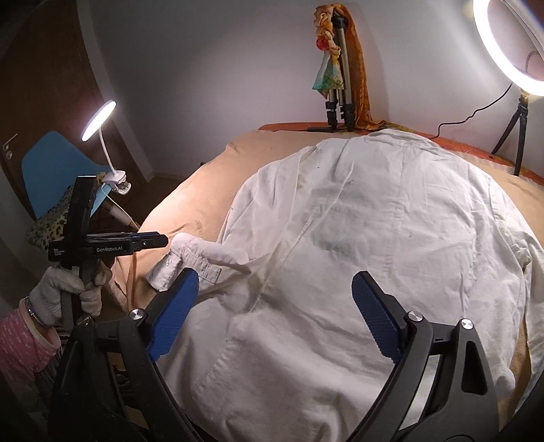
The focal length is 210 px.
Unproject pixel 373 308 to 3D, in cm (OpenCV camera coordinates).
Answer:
(4.7, 4.3, 8.3)

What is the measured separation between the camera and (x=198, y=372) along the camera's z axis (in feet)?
0.526

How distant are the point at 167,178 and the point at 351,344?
64.91 inches

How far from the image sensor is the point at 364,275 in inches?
3.97

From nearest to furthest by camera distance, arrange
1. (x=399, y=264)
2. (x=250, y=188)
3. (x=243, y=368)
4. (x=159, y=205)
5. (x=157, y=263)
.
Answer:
1. (x=243, y=368)
2. (x=399, y=264)
3. (x=157, y=263)
4. (x=250, y=188)
5. (x=159, y=205)

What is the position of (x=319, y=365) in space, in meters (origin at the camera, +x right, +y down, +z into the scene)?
(0.038, 0.123, 0.138)

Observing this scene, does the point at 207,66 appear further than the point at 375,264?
Yes

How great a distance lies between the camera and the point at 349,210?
27.3 cm

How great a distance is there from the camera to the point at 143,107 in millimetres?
999

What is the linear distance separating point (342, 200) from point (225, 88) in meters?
0.634

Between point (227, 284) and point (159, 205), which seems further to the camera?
point (159, 205)

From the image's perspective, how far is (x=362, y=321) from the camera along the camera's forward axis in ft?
0.528

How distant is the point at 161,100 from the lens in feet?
2.882

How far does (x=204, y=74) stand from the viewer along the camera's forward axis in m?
0.642

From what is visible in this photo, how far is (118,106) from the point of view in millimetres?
1131

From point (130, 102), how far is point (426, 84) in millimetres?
1606

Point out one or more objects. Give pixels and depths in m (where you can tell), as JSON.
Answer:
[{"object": "cuff", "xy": [170, 264], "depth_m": 0.272}, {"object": "clip lamp", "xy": [98, 120]}]

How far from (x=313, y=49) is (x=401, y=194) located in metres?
0.439
